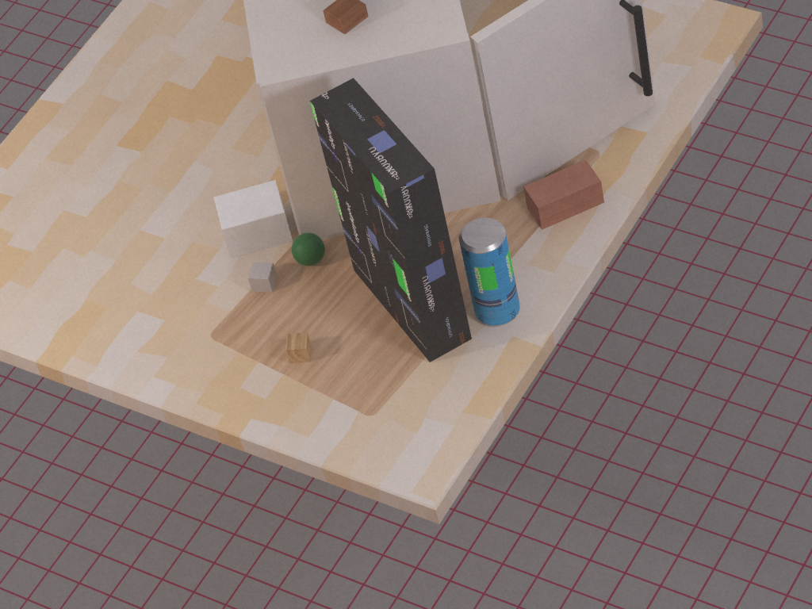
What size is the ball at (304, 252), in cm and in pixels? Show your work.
True size ~ 3.9 cm
Edge pixels: (296, 261), (320, 237)
Size in the image = sqrt((320 - 296)**2 + (261 - 237)**2) = 34 px
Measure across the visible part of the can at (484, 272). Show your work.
True size ~ 5.2 cm
Edge pixels: (467, 276), (512, 267)
Size in the image = sqrt((512 - 467)**2 + (276 - 267)**2) = 46 px
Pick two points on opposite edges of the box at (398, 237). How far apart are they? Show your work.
True size ~ 33.2 cm
Edge pixels: (358, 84), (431, 360)
Size in the image = sqrt((431 - 358)**2 + (360 - 84)**2) = 285 px
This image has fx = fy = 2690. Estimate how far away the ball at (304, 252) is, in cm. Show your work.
Distance = focal length * true size / size in the image = 2690 * 3.9 / 34 = 308.6 cm
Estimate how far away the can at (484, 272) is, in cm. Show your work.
Distance = focal length * true size / size in the image = 2690 * 5.2 / 46 = 304.1 cm
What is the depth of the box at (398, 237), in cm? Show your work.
Distance = focal length * true size / size in the image = 2690 * 33.2 / 285 = 313.4 cm
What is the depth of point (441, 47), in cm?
301.7
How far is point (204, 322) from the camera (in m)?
3.16
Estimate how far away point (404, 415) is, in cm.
302.1
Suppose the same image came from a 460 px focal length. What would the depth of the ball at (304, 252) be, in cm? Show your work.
Distance = focal length * true size / size in the image = 460 * 3.9 / 34 = 52.8 cm
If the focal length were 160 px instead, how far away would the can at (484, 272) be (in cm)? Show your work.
Distance = focal length * true size / size in the image = 160 * 5.2 / 46 = 18.1 cm
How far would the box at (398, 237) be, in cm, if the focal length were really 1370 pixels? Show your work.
Distance = focal length * true size / size in the image = 1370 * 33.2 / 285 = 159.6 cm
